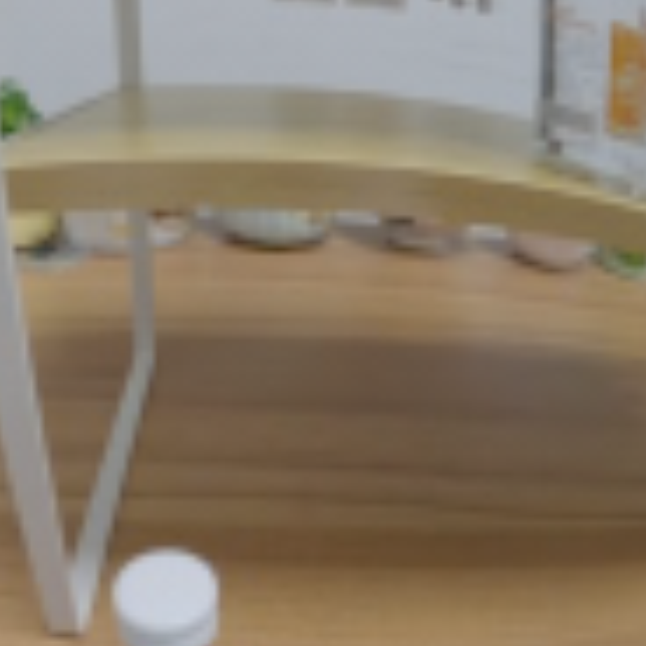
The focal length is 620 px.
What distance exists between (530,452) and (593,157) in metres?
0.208

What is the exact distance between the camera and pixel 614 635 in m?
0.206

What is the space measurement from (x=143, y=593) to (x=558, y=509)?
9.28 inches

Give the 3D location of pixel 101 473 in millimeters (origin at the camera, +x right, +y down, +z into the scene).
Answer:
(-96, 66, 252)

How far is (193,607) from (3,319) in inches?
2.96

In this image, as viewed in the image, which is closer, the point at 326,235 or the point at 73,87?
the point at 326,235

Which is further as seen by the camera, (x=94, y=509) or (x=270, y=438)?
(x=270, y=438)

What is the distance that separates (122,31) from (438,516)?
271mm

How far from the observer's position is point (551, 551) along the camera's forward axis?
246 mm

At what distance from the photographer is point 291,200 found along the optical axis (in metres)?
0.121

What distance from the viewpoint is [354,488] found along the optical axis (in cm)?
27.1

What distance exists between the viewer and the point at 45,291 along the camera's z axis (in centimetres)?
43.3

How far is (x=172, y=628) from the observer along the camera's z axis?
0.291ft

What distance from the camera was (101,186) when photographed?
11.5 cm

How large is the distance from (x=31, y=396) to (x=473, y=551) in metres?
0.190

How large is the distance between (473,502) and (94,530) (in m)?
0.169

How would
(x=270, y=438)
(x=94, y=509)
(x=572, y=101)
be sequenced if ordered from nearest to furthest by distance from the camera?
1. (x=572, y=101)
2. (x=94, y=509)
3. (x=270, y=438)

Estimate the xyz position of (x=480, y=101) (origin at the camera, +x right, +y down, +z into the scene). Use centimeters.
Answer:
(55.9, -73.5, 190.5)

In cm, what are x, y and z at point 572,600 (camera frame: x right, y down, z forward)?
(11.1, 10.6, 22.2)

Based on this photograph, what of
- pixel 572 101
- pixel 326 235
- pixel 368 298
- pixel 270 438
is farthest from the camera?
pixel 326 235

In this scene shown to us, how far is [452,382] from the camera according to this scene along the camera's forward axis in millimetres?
369

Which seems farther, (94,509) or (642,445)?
(642,445)

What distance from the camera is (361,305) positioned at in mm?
455
